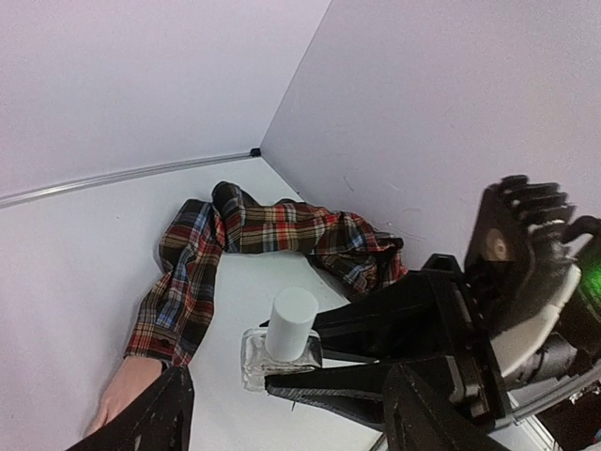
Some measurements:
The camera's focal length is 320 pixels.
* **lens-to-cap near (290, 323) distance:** 104 millimetres
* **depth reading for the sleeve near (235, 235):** 586 millimetres
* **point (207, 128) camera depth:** 756 millimetres
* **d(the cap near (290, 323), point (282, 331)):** 7 millimetres
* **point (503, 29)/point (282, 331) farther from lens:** Point (503, 29)
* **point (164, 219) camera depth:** 605 millimetres
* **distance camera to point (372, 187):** 746 millimetres
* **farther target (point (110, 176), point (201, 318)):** Point (110, 176)
